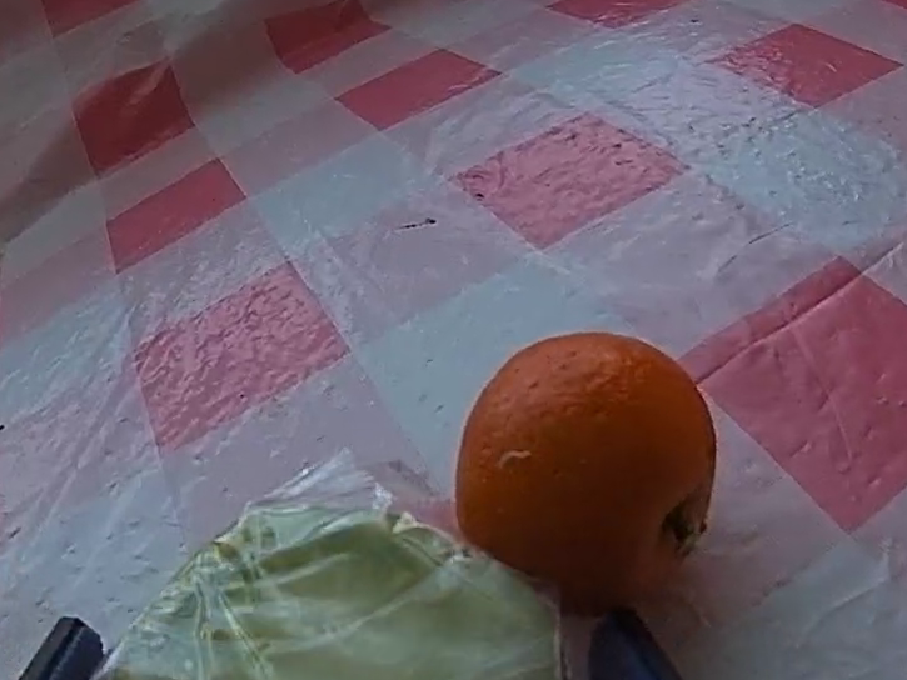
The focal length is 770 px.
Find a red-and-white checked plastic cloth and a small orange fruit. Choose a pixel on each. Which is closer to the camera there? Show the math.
Red-and-white checked plastic cloth: at (773, 29), depth: about 24.3 cm
Small orange fruit: at (586, 458), depth: about 10.3 cm
Compare the depths: 10.3 < 24.3
Answer: small orange fruit
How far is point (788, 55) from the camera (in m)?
0.226
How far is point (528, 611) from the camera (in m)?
0.101
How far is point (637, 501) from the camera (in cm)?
10.2
